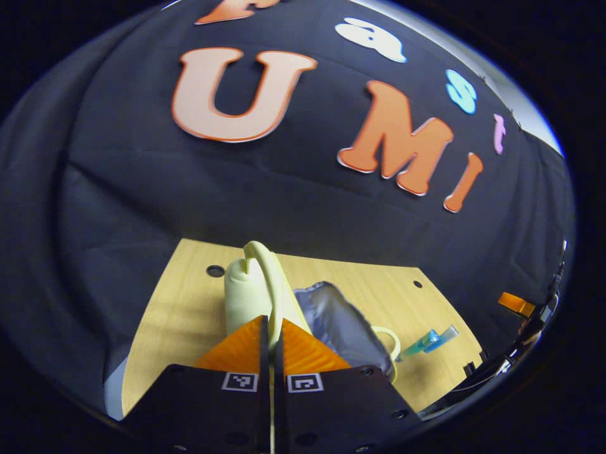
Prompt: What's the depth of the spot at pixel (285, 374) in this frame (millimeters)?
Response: Approximately 67 mm

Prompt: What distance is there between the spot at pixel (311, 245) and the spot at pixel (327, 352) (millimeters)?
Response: Approximately 303 mm

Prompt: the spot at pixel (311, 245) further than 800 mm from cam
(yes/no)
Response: No

